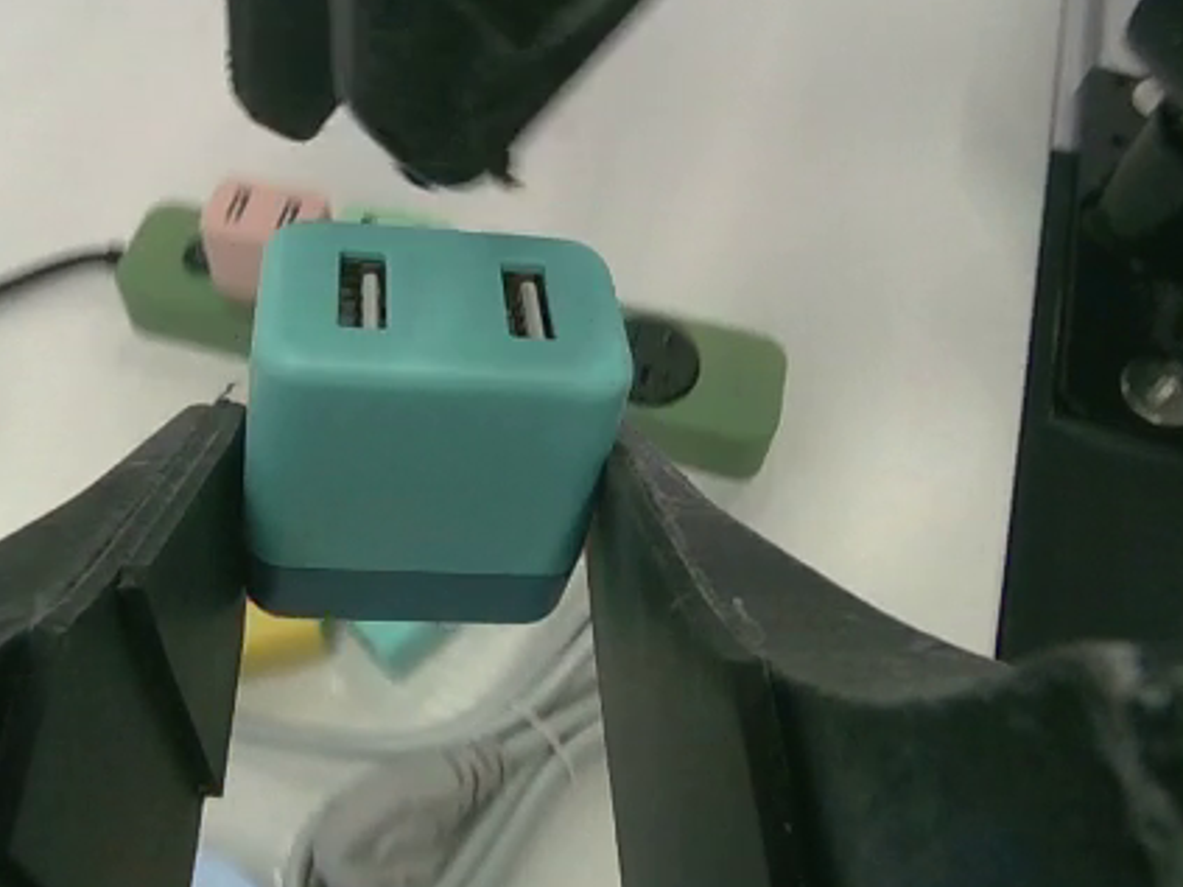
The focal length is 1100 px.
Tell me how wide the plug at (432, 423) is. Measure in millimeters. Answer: 38
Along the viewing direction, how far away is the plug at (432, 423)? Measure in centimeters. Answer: 11.1
